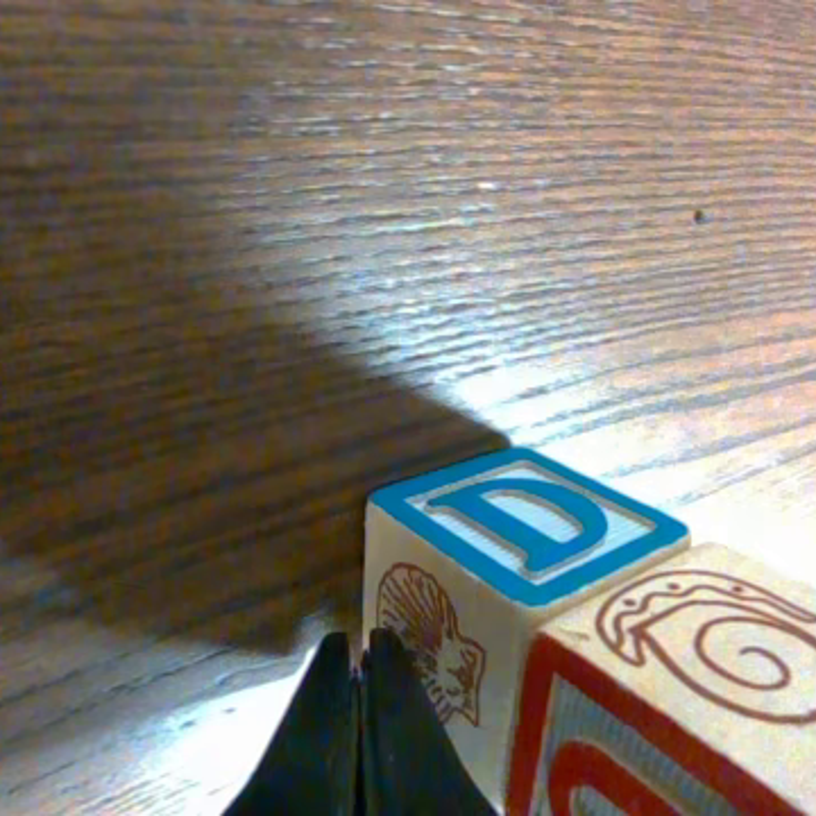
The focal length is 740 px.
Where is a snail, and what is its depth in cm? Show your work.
Pixel: (413, 604)
Endpoints: (387, 571), (480, 711)
Size in pixels = √((480 − 387)² + (711 − 571)²) = 168 px
Actual size ≈ 2.0 cm
Distance = focal length × actual size ÷ size in pixels = 740 × 2.0 ÷ 168 = 8.8 cm
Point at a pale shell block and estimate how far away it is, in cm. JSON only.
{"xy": [724, 699], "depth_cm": 6.7}
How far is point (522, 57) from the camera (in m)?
0.092
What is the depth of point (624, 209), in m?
0.112
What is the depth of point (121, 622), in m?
0.083
